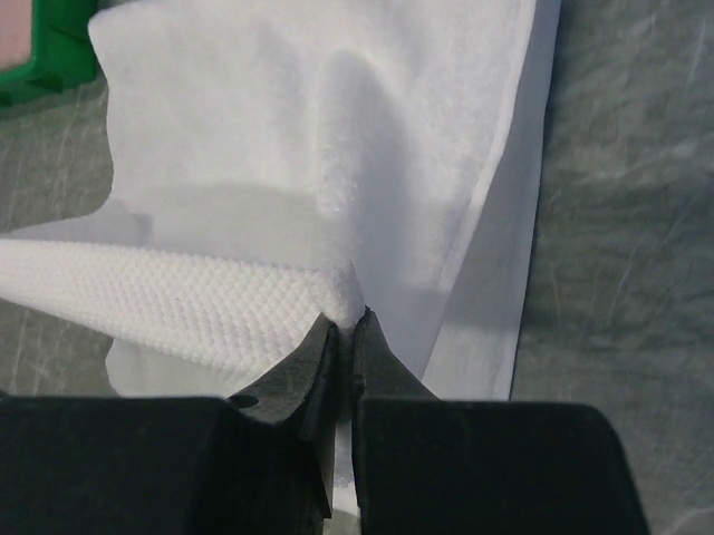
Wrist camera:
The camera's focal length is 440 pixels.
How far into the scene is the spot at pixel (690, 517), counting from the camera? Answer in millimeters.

It's 209 millimetres away.

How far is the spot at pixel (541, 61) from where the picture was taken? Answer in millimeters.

Approximately 234 millimetres.

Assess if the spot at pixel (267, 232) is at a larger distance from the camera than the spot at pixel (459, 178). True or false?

true

